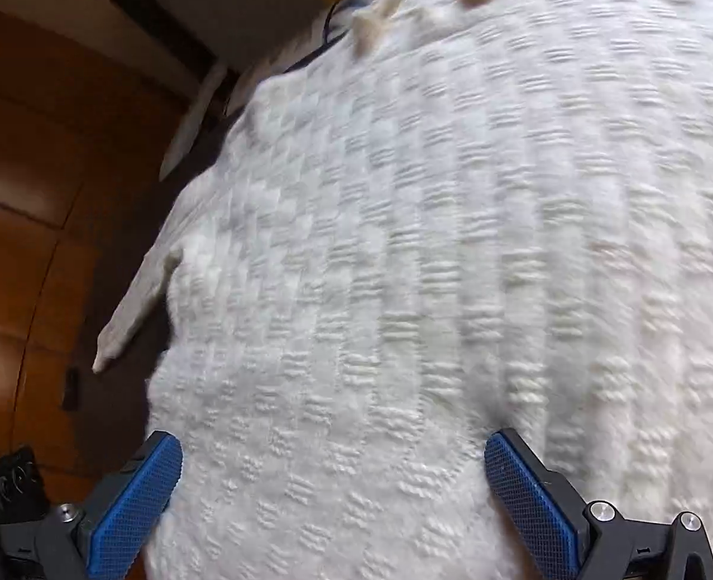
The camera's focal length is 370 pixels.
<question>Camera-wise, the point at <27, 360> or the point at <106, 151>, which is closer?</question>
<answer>Should be the point at <27, 360>.</answer>
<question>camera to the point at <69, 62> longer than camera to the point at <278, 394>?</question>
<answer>Yes.</answer>
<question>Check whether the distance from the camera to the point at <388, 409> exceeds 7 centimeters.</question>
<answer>Yes.</answer>
